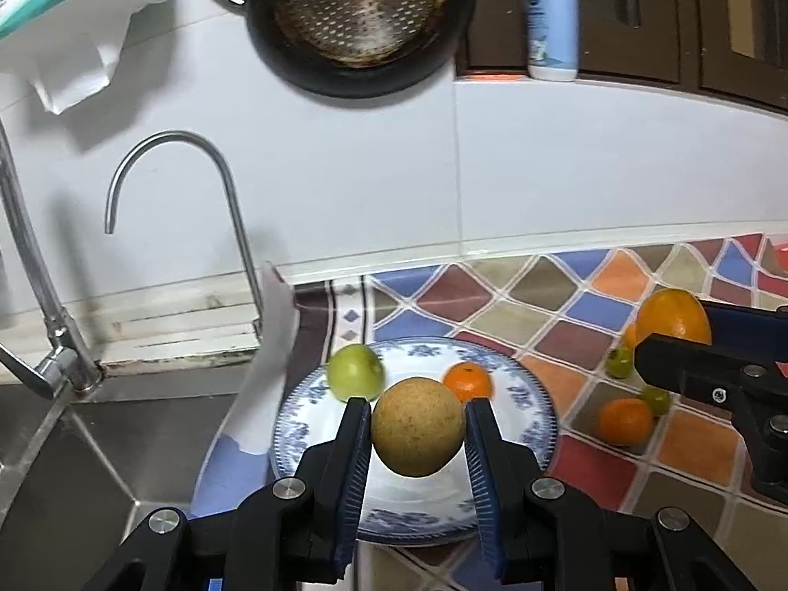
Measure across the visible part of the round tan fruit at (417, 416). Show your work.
Actual size ≈ 2.8 cm
Opposite edges: (417, 377), (417, 477)
Size in pixels = 477 − 377 = 100 px
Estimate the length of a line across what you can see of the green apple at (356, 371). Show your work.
Actual size ≈ 4.8 cm
Opposite edges: (325, 373), (384, 371)
Size in pixels = √((384 − 325)² + (373 − 371)²) = 59 px
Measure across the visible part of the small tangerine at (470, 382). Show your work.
Actual size ≈ 3.7 cm
Opposite edges: (453, 365), (486, 398)
Size in pixels = √((486 − 453)² + (398 − 365)²) = 47 px
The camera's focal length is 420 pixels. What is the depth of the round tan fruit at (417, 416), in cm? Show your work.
Depth = focal length × actual size / size in pixels = 420 × 2.8 / 100 = 11.8 cm
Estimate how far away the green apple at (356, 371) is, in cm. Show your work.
Depth = focal length × actual size / size in pixels = 420 × 4.8 / 59 = 34.2 cm
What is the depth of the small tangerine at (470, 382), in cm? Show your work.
Depth = focal length × actual size / size in pixels = 420 × 3.7 / 47 = 33.1 cm
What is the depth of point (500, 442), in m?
0.10
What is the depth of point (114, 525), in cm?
25.4
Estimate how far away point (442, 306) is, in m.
0.48
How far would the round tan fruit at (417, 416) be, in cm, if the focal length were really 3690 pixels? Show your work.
Depth = focal length × actual size / size in pixels = 3690 × 2.8 / 100 = 103.3 cm
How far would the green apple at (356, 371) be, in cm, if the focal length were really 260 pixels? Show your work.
Depth = focal length × actual size / size in pixels = 260 × 4.8 / 59 = 21.2 cm
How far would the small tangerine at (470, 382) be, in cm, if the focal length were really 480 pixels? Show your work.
Depth = focal length × actual size / size in pixels = 480 × 3.7 / 47 = 37.8 cm
